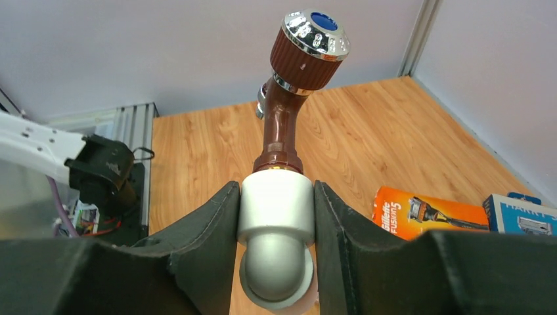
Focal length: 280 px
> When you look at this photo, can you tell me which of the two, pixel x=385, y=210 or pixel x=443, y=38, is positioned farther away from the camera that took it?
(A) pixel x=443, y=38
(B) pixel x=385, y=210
A
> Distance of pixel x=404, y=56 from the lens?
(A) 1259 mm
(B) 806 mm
B
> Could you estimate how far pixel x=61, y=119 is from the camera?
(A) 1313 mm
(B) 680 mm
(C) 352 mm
B
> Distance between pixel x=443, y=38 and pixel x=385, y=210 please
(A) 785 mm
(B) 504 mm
B
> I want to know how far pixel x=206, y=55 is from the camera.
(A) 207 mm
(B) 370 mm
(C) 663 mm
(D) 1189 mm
C
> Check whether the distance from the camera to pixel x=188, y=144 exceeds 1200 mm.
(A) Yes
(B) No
B
